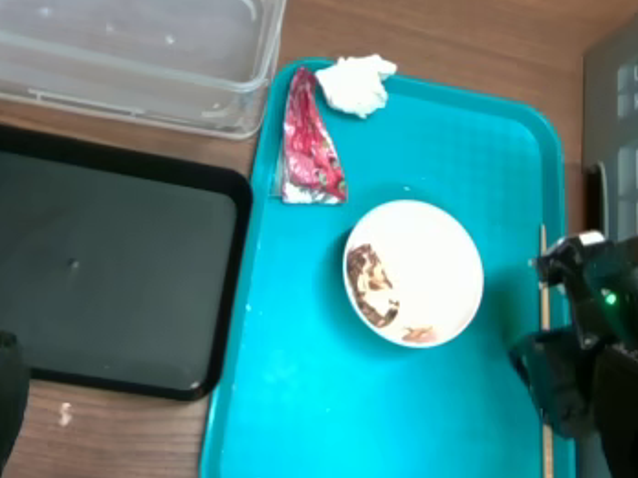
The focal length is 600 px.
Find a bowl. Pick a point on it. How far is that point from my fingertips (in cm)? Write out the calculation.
Where the fingertips would meet: pixel (307, 364), depth ~ 9.5 cm
Bowl: pixel (411, 253), depth ~ 52.3 cm
Forward = object depth - fingertip depth = 52.3 - 9.5 = 42.8 cm
Right of the fingertips ~ 8.7 cm
Down from the fingertips ~ 5.4 cm
Distance = sqrt(forward**2 + right**2 + down**2) = sqrt(42.8**2 + 8.7**2 + 5.4**2) = 44.0 cm
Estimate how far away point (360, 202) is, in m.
0.55
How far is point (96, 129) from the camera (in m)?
0.53
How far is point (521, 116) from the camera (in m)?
0.62
